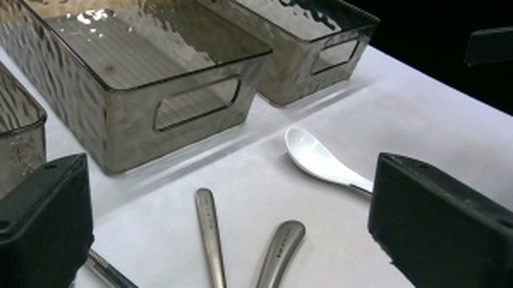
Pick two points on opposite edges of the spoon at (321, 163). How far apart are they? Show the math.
True size ≈ 7.0 cm
Edge pixels: (284, 134), (352, 187)
Apparent size = sqrt((352 - 284)^2 + (187 - 134)^2) = 86 px
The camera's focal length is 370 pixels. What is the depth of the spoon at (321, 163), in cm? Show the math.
Depth = focal length * true size / apparent size = 370 * 7.0 / 86 = 30.1 cm
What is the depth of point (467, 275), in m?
0.069
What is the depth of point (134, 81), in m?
0.368
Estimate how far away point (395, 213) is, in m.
0.088
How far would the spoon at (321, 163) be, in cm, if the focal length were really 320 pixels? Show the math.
Depth = focal length * true size / apparent size = 320 * 7.0 / 86 = 26.0 cm
